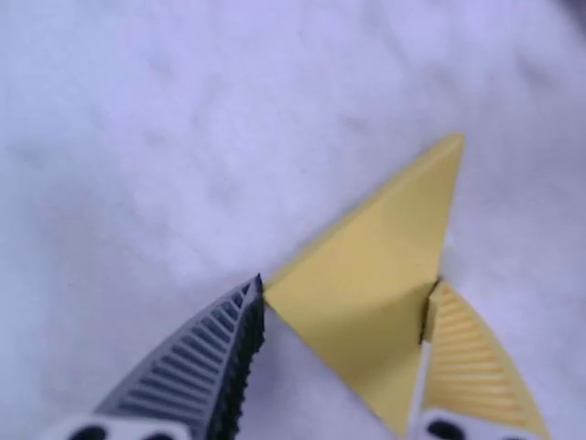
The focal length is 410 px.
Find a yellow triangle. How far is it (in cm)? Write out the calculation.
Position in the image: (351, 295)
Edges: (300, 257), (432, 284)
Span in the image = √((432 − 300)² + (284 − 257)²) = 135 px
Actual span ≈ 3.8 cm
Distance = focal length × actual span / span in the image = 410 × 3.8 / 135 = 11.5 cm
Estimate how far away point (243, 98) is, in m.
0.112
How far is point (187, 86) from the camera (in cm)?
11.2
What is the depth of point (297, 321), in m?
0.121
